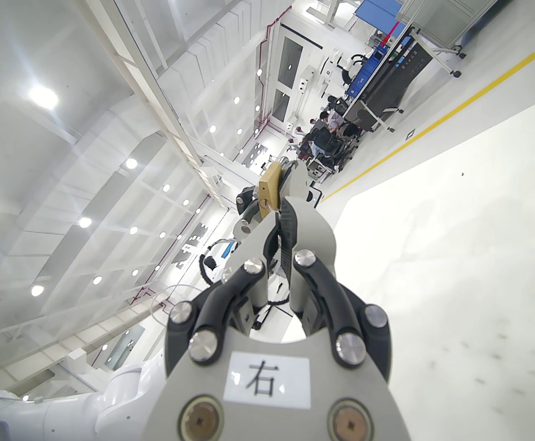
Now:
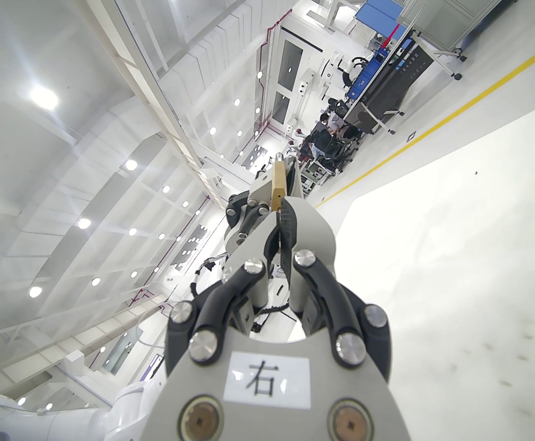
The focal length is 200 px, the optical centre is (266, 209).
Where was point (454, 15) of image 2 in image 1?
[453, 12]
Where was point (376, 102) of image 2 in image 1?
[375, 100]
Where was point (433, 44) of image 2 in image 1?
[432, 41]
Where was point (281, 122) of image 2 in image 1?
[281, 119]
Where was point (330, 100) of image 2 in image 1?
[330, 97]
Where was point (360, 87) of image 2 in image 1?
[359, 85]
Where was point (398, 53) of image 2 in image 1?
[398, 50]
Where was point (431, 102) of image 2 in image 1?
[430, 100]
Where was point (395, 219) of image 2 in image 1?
[386, 216]
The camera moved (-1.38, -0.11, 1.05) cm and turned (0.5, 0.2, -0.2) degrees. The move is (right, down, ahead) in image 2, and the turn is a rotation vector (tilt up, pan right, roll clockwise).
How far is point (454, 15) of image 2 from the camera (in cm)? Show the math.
Match in image 1: (453, 12)
Lens distortion: too large to triangulate
Estimated depth ≈ 164.0 cm
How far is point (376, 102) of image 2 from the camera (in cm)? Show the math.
Match in image 1: (375, 100)
Lens distortion: small
With the camera's turn undone = (375, 100) rotated by (-0.5, -0.2, 0.2) degrees = (374, 103)
Shift in x = 374 - 376 = -2 px, too small to triangulate
Estimated depth ≈ 259.8 cm
